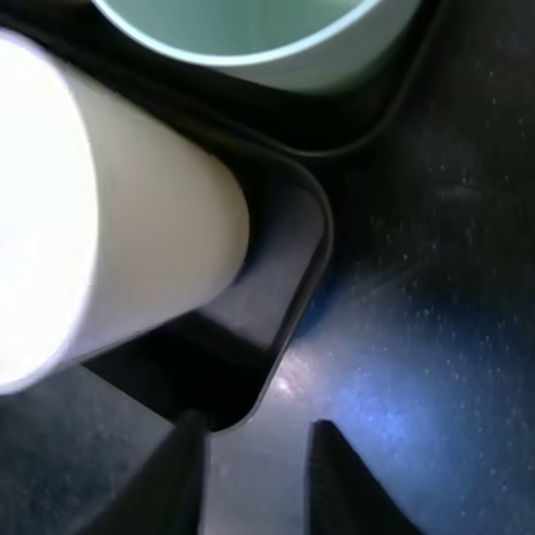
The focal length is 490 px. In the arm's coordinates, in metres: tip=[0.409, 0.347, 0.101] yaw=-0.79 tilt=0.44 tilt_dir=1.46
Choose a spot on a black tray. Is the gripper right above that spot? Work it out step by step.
Black tray: at (281, 297)
Where the gripper would land: (328, 330)
Offset right in the picture ~ -0.018 m
Offset up in the picture ~ 0.011 m
Picture right, in the arm's axes = (cos(yaw), sin(yaw)) = (cos(-0.79), sin(-0.79)) = (0.704, -0.710)
Picture up, in the arm's axes = (-sin(yaw), cos(yaw)) = (0.710, 0.704)
Move = offset right * picture right + offset up * picture up = -0.018 * (0.704, -0.710) + 0.011 * (0.710, 0.704) = (-0.005, 0.021) m
New position = tip + move = (0.409, 0.347) + (-0.005, 0.021) = (0.404, 0.368) m
Distance to move = sqrt((-0.005)**2 + 0.021**2) = 0.022 m
Lined up (within 0.02 m)? 0.022 >= 0.02, so no
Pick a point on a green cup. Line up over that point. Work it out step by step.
Green cup: at (245, 30)
Where the gripper would land: (328, 330)
Offset right in the picture ~ -0.032 m
Offset up in the picture ~ 0.107 m
Picture right, in the arm's axes = (cos(yaw), sin(yaw)) = (cos(-0.79), sin(-0.79)) = (0.704, -0.710)
Picture up, in the arm's axes = (-sin(yaw), cos(yaw)) = (0.710, 0.704)
Move = offset right * picture right + offset up * picture up = -0.032 * (0.704, -0.710) + 0.107 * (0.710, 0.704) = (0.053, 0.098) m
New position = tip + move = (0.409, 0.347) + (0.053, 0.098) = (0.462, 0.445) m
Distance to move = sqrt(0.053**2 + 0.098**2) = 0.111 m
Lined up before moving (within 0.02 m)? 0.111 >= 0.02, so no
